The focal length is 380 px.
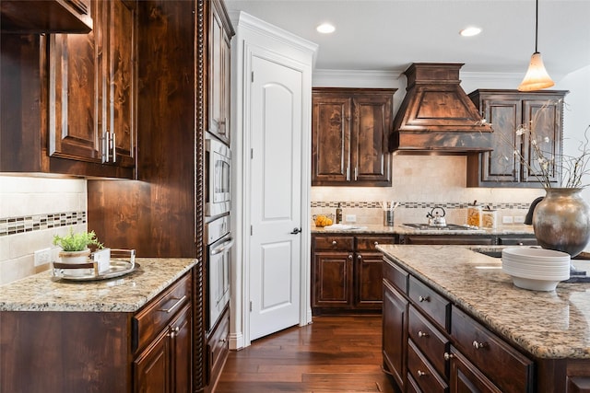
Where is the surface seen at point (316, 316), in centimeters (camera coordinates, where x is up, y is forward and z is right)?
(-126, 404, 23)

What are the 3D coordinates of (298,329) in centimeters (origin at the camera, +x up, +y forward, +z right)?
(-126, 362, 3)

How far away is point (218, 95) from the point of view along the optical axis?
2637 millimetres

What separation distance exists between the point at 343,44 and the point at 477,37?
123cm

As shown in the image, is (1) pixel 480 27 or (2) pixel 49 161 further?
(1) pixel 480 27

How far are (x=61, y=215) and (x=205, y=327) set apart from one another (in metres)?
1.02

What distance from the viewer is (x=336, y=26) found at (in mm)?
3340

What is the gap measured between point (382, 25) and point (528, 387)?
3.01 metres

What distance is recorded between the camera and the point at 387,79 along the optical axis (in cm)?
462

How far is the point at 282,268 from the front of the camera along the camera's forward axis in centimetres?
351

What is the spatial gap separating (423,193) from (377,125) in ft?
3.49

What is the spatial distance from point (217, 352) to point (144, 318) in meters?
1.32

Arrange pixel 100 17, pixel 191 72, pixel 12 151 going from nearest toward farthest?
1. pixel 12 151
2. pixel 100 17
3. pixel 191 72

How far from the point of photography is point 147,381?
152 centimetres

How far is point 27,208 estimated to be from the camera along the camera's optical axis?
69.2 inches

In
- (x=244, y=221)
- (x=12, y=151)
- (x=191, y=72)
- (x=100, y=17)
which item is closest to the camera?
(x=12, y=151)

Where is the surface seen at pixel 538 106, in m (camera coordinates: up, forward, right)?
(1.03, 4.37, 2.77)

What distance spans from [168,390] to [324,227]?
263 cm

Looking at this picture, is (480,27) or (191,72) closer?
(191,72)

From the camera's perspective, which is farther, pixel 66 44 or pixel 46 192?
pixel 46 192

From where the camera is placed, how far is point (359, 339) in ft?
11.3

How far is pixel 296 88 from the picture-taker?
3.62m

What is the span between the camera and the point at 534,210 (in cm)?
194
